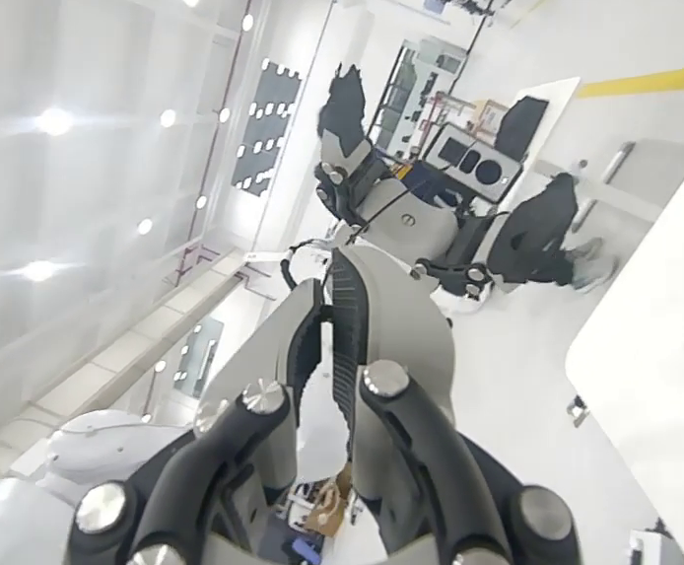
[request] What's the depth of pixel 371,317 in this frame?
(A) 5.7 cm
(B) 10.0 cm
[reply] (B)
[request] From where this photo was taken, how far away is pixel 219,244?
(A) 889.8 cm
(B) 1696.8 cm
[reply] (A)
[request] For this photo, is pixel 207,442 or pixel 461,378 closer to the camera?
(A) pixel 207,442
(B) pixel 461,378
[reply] (A)
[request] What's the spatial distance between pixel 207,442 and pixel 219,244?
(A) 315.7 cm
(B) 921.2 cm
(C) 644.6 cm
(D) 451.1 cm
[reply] (B)
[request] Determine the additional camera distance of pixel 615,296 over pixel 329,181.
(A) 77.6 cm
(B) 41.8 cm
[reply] (B)
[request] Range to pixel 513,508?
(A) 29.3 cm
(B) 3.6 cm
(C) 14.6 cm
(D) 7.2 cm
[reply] (D)
